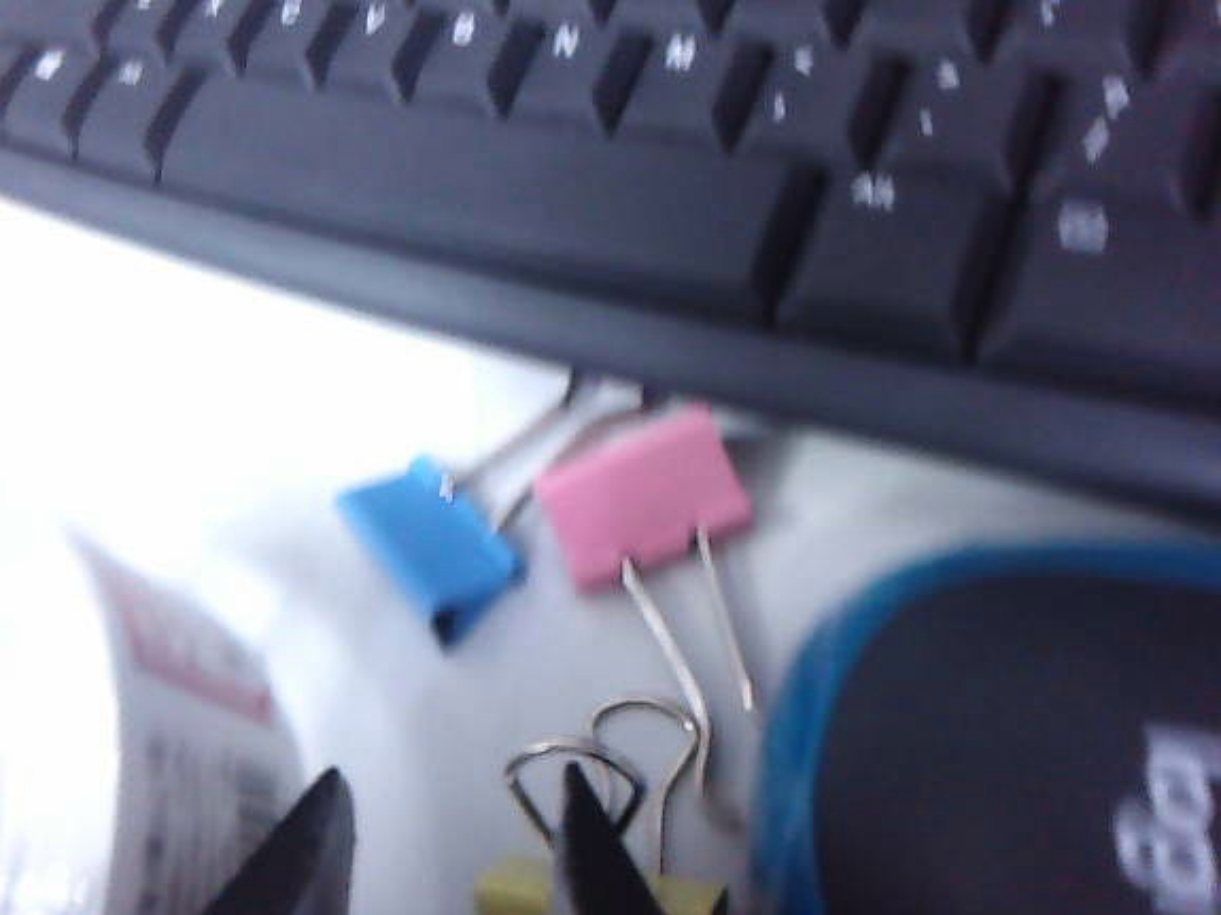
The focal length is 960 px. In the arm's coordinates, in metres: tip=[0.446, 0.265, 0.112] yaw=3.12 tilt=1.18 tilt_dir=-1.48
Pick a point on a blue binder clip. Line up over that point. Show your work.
Blue binder clip: pixel (430, 544)
Where the gripper would land: (539, 836)
Offset right in the picture ~ -0.014 m
Offset up in the picture ~ 0.036 m
Picture right, in the arm's axes = (cos(yaw), sin(yaw)) = (cos(3.12), sin(3.12)) = (-1.000, 0.022)
Picture up, in the arm's axes = (-sin(yaw), cos(yaw)) = (-0.022, -1.000)
Move = offset right * picture right + offset up * picture up = -0.014 * (-1.000, 0.022) + 0.036 * (-0.022, -1.000) = (0.013, -0.036) m
Goal = tip + move = (0.446, 0.265) + (0.013, -0.036) = (0.459, 0.229) m
Length of the move = sqrt(0.013**2 + (-0.036)**2) = 0.038 m
Already lined up (within 0.02 m)? 0.038 >= 0.02, so no
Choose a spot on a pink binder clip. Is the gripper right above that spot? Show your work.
Pink binder clip: pixel (644, 497)
Where the gripper would land: (539, 836)
Offset right in the picture ~ 0.016 m
Offset up in the picture ~ 0.039 m
Picture right, in the arm's axes = (cos(yaw), sin(yaw)) = (cos(3.12), sin(3.12)) = (-1.000, 0.022)
Picture up, in the arm's axes = (-sin(yaw), cos(yaw)) = (-0.022, -1.000)
Move = offset right * picture right + offset up * picture up = 0.016 * (-1.000, 0.022) + 0.039 * (-0.022, -1.000) = (-0.017, -0.039) m
Goal = tip + move = (0.446, 0.265) + (-0.017, -0.039) = (0.429, 0.226) m
Length of the move = sqrt((-0.017)**2 + (-0.039)**2) = 0.043 m
Lined up (within 0.02 m)? 0.043 >= 0.02, so no
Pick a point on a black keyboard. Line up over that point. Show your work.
Black keyboard: pixel (712, 134)
Where the gripper would land: (539, 836)
Offset right in the picture ~ 0.031 m
Offset up in the picture ~ 0.086 m
Picture right, in the arm's axes = (cos(yaw), sin(yaw)) = (cos(3.12), sin(3.12)) = (-1.000, 0.022)
Picture up, in the arm's axes = (-sin(yaw), cos(yaw)) = (-0.022, -1.000)
Move = offset right * picture right + offset up * picture up = 0.031 * (-1.000, 0.022) + 0.086 * (-0.022, -1.000) = (-0.033, -0.085) m
Goal = tip + move = (0.446, 0.265) + (-0.033, -0.085) = (0.413, 0.180) m
Length of the move = sqrt((-0.033)**2 + (-0.085)**2) = 0.091 m
Already lined up (within 0.02 m)? 0.091 >= 0.02, so no
